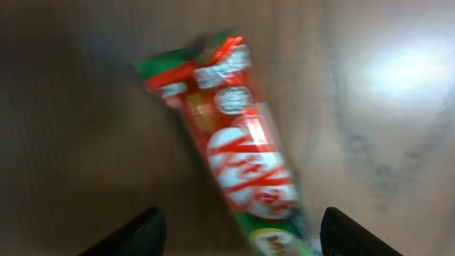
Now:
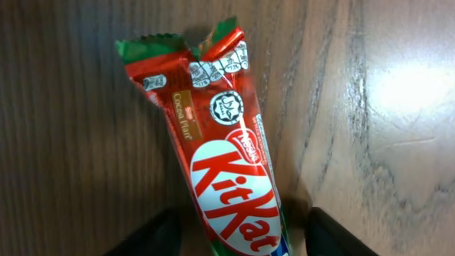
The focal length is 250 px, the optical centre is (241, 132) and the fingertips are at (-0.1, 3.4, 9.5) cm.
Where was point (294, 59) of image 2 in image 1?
[275, 53]
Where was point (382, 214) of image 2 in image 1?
[362, 179]
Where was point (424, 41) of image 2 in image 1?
[386, 33]
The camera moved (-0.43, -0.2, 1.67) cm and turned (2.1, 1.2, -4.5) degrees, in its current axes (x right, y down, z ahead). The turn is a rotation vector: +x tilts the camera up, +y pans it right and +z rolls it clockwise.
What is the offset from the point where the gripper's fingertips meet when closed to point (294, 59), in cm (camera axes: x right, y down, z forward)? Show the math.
Match in image 1: (275, 53)
Lens distortion: small
Corrected for the turn = (275, 53) rotated by (-2.1, -1.2, 4.5) degrees = (275, 66)
Parallax in x = 275 - 294 = -19 px
Pixels from centre = 275 - 241 = 34 px
Depth = (focal length * move right - pixels from centre * move ahead) / parallax = (250 * (-0.43) - 34 * 1.67) / (-19) = (-107.5 - 56.78) / (-19) = -164.28 / (-19) = 8.6 cm
Right of the camera = (x - centre x) * depth / focal length = (294 - 241) * 8.6 / 250 = 1.8 cm
Down from the camera = (y - centre y) * depth / focal length = (59 - 132) * 8.6 / 250 = -2.5 cm
From the fingertips = (right, down, depth) - fingertips = (1.8, -2.5, 8.6) - (-0.1, 3.4, 9.5) = (1.9, -5.9, -0.9) cm
Between the fingers? no
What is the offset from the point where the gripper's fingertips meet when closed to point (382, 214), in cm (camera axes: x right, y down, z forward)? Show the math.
Match in image 1: (362, 179)
Lens distortion: small
Corrected for the turn = (362, 179) rotated by (-2.1, -1.2, 4.5) degrees = (352, 197)
Parallax in x = 352 - 382 = -30 px
Pixels from centre = 352 - 241 = 111 px
Depth = (focal length * move right - pixels from centre * move ahead) / parallax = (250 * (-0.43) - 111 * 1.67) / (-30) = (-107.5 - 185.37) / (-30) = -292.87 / (-30) = 9.8 cm
Right of the camera = (x - centre x) * depth / focal length = (382 - 241) * 9.8 / 250 = 5.5 cm
Down from the camera = (y - centre y) * depth / focal length = (214 - 132) * 9.8 / 250 = 3.2 cm
From the fingertips = (right, down, depth) - fingertips = (5.5, 3.2, 9.8) - (-0.1, 3.4, 9.5) = (5.6, -0.2, 0.3) cm
Between the fingers? no
